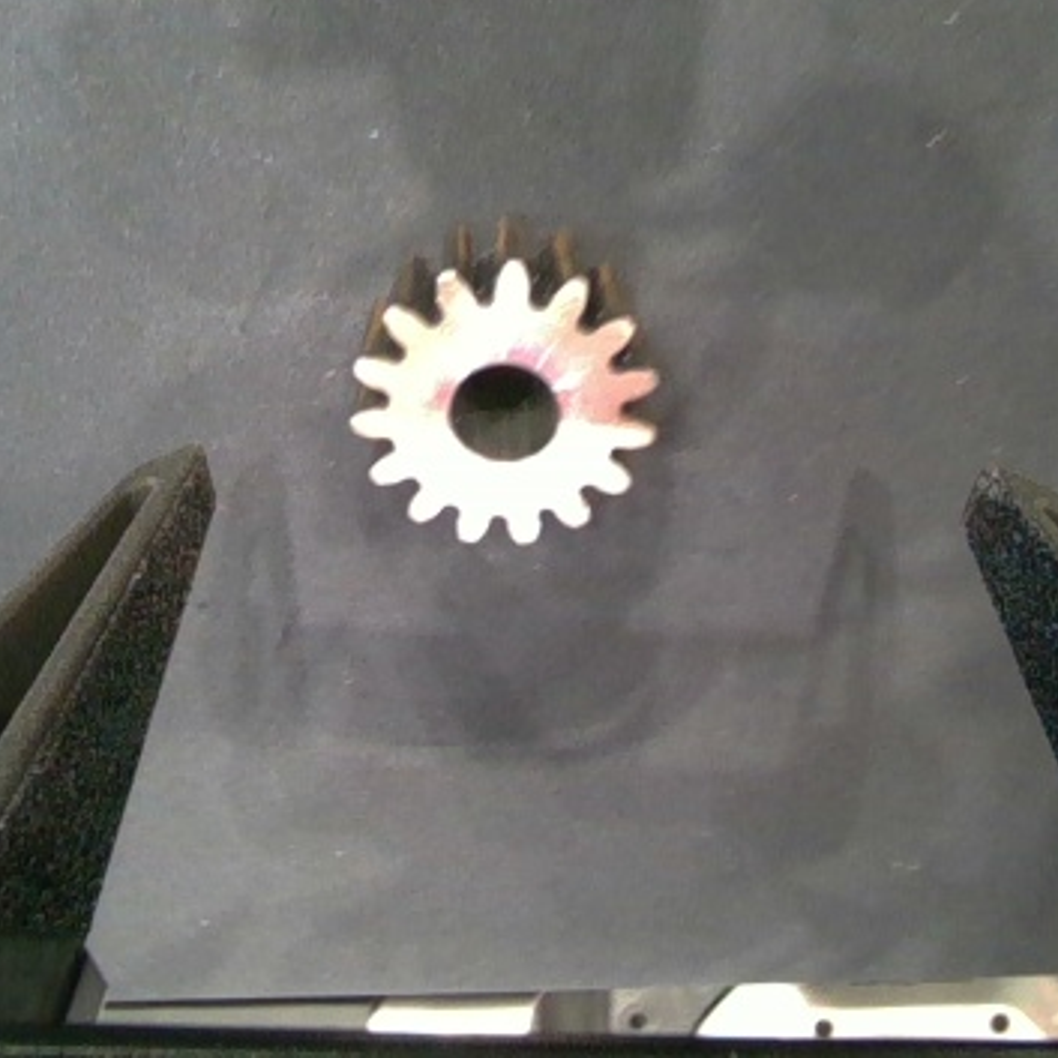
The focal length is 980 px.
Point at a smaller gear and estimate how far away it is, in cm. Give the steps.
Location: (505, 427)
Edge pixels: (374, 440), (634, 330)
Size in pixels = √((634 - 374)² + (440 - 330)²) = 282 px
Real size ≈ 3.8 cm
Depth = focal length × real size / size in pixels = 980 × 3.8 / 282 = 13.2 cm
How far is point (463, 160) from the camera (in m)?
0.139
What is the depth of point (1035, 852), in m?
0.220
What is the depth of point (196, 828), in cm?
20.9
